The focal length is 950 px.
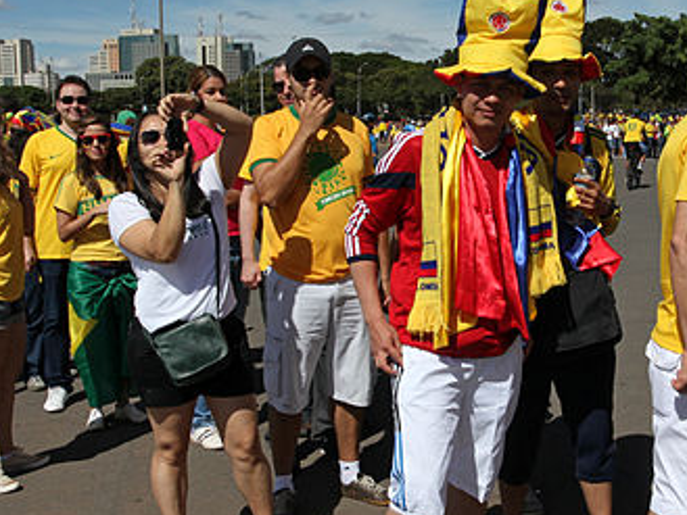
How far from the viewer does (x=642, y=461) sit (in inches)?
198

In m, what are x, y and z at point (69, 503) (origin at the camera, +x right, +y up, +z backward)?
(-1.34, -1.23, -4.99)

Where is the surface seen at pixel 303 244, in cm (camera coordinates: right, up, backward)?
(-17, 6, -460)

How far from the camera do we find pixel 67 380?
6892 millimetres

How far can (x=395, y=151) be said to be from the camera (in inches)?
128

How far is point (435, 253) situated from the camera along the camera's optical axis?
3.05m

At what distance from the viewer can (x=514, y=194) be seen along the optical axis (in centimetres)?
319

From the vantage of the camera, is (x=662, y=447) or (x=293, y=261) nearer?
(x=662, y=447)

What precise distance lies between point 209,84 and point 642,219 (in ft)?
43.3

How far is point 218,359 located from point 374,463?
1.83m

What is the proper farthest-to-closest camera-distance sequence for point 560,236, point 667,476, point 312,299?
point 312,299 → point 560,236 → point 667,476

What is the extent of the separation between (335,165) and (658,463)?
2319 millimetres

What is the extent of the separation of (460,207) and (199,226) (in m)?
1.24

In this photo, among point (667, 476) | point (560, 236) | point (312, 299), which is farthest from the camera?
point (312, 299)

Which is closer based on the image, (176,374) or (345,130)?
(176,374)

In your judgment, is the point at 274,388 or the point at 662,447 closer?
the point at 662,447

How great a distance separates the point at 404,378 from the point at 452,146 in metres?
0.78

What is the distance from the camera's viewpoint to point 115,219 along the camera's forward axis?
3892 millimetres

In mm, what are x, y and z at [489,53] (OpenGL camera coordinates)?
(466, 648, -2983)

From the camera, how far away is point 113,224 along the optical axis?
3.90 meters

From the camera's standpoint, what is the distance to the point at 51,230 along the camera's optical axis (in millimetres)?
6605

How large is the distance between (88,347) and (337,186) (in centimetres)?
216

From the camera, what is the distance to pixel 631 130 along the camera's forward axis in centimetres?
2389
